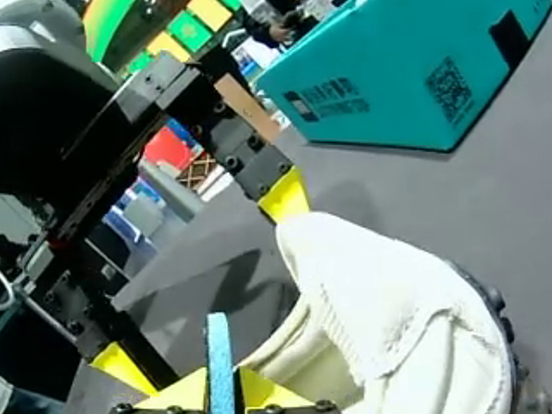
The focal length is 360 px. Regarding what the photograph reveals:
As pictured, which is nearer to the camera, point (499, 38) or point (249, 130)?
point (249, 130)

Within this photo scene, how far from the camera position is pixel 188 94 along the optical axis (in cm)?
14.2

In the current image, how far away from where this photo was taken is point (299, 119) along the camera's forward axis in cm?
56.3

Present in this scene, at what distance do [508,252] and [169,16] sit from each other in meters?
6.826

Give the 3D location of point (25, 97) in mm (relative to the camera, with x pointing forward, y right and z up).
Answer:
(106, -89, 43)

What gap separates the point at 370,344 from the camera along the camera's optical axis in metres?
0.081

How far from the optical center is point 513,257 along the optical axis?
6.63 inches

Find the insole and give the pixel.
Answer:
(219, 349)

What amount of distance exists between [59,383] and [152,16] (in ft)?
19.887

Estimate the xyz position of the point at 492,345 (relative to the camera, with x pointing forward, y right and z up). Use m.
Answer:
(0.082, 0.061, -0.036)

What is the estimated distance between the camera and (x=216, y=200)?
0.838 meters

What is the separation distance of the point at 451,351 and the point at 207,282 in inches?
16.66

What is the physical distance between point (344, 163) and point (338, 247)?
0.364 metres

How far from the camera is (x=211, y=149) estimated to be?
0.476 ft

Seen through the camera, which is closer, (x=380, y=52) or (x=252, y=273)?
(x=380, y=52)

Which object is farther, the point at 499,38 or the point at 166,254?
the point at 166,254

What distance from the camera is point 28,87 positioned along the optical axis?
105 mm

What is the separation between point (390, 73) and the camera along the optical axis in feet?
0.892
